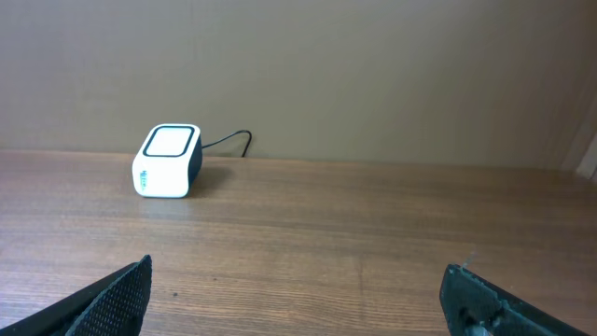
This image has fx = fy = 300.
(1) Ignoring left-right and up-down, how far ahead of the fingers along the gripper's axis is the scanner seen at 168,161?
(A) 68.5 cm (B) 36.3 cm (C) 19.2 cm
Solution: B
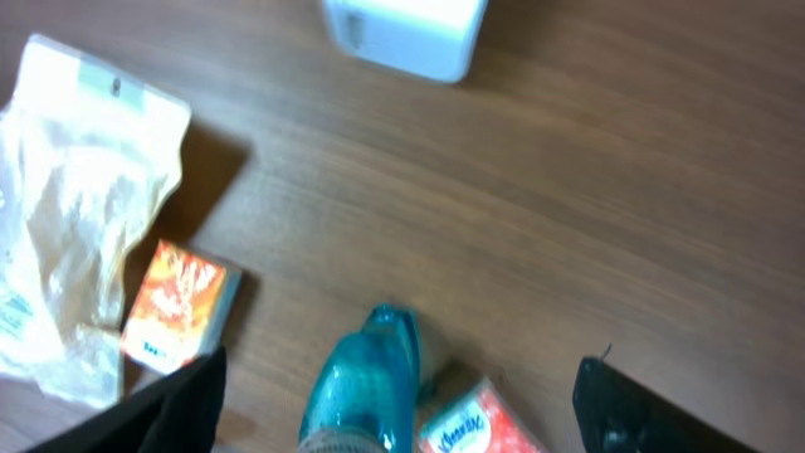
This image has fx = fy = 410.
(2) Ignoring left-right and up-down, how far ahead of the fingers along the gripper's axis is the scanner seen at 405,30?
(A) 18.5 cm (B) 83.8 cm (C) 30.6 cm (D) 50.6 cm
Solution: A
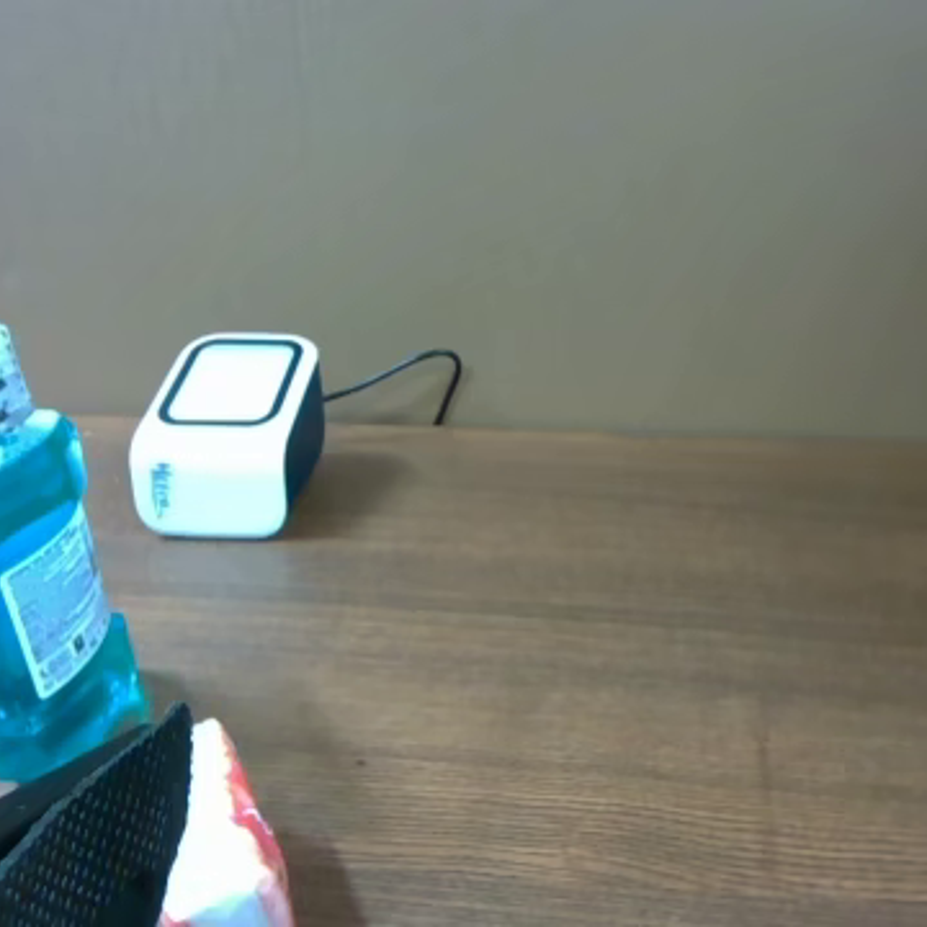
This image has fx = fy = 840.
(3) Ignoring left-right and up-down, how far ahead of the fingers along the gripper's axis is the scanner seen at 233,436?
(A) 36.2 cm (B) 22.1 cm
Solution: A
